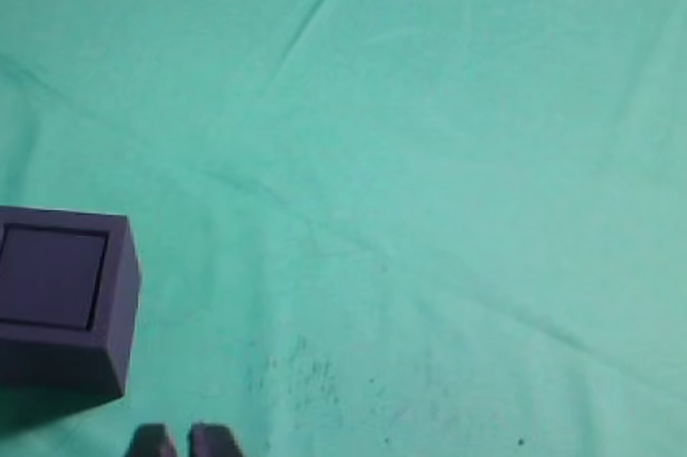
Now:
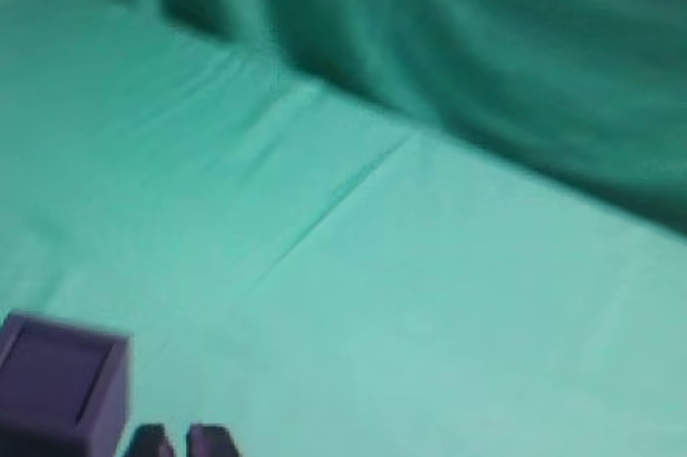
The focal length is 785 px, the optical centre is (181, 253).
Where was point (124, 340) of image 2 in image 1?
[121, 220]
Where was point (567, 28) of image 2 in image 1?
out of view
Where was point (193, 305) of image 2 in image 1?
[189, 136]
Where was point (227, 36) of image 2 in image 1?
out of view
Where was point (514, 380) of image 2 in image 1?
[546, 173]
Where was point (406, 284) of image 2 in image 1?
[423, 73]
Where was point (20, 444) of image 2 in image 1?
[34, 352]
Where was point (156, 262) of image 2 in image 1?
[140, 88]
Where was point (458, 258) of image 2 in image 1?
[479, 30]
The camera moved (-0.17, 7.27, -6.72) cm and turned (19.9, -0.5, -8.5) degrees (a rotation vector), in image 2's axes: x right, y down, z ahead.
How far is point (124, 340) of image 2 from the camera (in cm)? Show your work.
Match in image 1: (121, 220)
Lens distortion: small
With the camera's turn undone = (121, 220) rotated by (-19.9, 0.5, 8.5) degrees = (110, 491)
Disparity in y = 491 - 340 = 151 px
Pixels from centre = 491 - 253 = 238 px
Depth = (focal length * move down - pixels from centre * move ahead) / disparity = (785 * 7.27 - 238 * (-6.72)) / 151 = (5706.95 - (-1599.36)) / 151 = 7306.31 / 151 = 48.4 cm
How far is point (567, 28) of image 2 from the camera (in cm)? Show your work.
Match in image 1: out of view, so can't triangulate
Depth by eye ≈ 70.0 cm
